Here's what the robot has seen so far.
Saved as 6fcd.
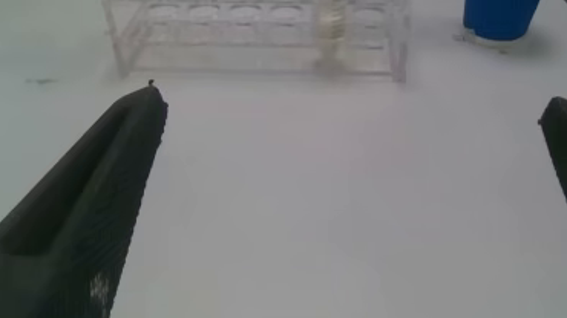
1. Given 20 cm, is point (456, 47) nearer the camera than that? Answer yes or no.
no
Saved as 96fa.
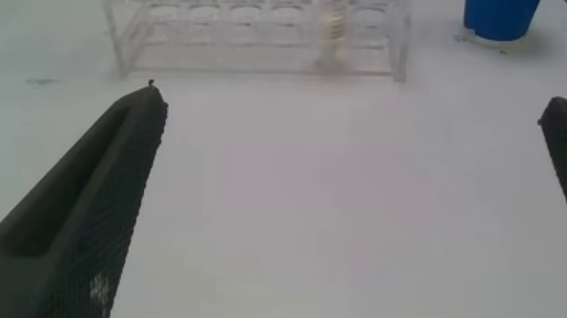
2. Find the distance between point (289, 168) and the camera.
33.4 cm
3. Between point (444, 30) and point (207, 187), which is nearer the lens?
point (207, 187)
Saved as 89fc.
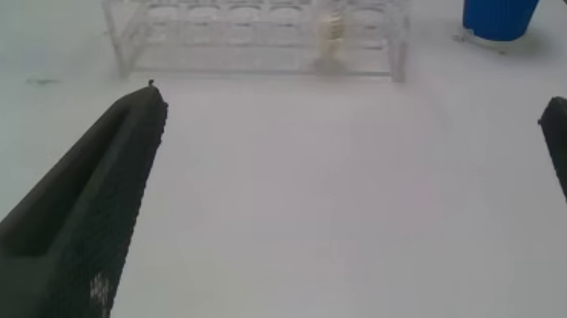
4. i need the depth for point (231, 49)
44.0 cm
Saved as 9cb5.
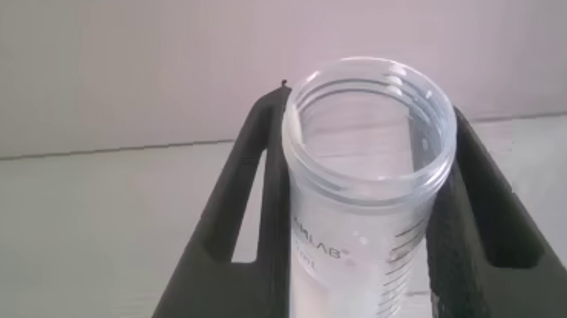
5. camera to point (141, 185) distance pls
117.9 cm
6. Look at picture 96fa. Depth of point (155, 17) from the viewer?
41.1 cm
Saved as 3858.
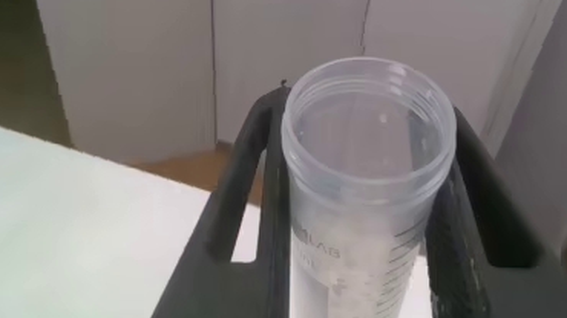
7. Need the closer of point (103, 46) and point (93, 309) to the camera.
point (93, 309)
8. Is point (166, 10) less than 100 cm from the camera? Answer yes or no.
no
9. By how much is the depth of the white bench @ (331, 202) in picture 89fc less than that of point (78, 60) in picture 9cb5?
82.8 cm
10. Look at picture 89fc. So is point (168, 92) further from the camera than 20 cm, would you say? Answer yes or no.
yes
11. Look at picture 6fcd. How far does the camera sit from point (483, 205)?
30.6 cm
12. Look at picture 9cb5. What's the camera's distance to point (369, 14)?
113.1 cm
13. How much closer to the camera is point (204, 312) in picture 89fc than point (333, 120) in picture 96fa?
11.1 cm
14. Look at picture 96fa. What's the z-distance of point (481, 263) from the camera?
27.5 cm
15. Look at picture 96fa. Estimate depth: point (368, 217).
30.1 cm
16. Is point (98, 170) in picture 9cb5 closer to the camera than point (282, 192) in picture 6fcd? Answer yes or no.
no
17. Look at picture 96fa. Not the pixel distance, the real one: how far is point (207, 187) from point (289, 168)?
5.4 cm
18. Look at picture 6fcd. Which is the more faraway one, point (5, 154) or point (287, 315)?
point (5, 154)
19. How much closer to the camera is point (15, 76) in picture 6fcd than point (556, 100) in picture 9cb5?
82.7 cm
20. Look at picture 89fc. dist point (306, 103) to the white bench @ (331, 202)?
10.4 cm
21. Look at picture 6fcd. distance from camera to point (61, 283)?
7.7 cm
